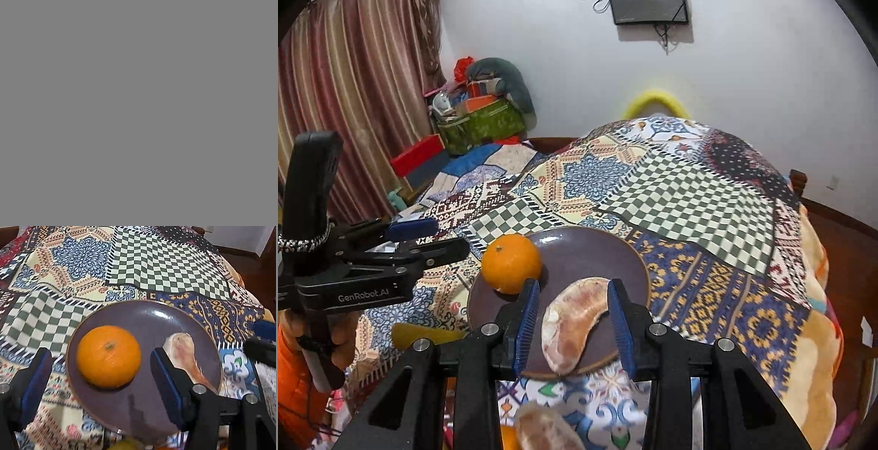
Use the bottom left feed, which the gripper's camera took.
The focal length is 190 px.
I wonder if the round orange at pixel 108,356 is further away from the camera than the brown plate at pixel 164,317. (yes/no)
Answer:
no
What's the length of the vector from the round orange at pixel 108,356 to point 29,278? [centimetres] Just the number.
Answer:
22.0
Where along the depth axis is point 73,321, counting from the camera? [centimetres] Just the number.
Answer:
25.0
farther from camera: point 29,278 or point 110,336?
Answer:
point 29,278
